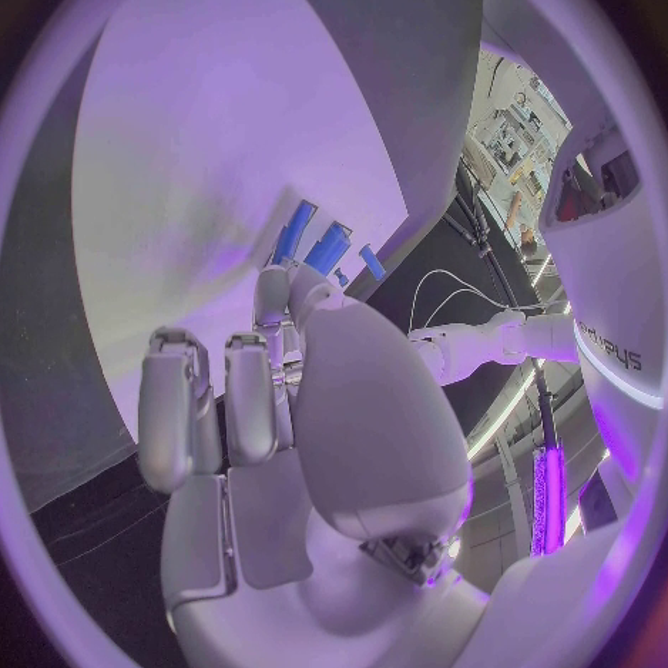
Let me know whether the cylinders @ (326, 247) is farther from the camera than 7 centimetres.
yes
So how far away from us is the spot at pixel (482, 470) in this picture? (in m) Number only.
2.112
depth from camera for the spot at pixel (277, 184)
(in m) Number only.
0.099
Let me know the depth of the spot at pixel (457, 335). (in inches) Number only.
15.7
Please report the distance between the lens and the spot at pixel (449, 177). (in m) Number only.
0.322
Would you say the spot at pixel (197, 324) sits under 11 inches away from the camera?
yes
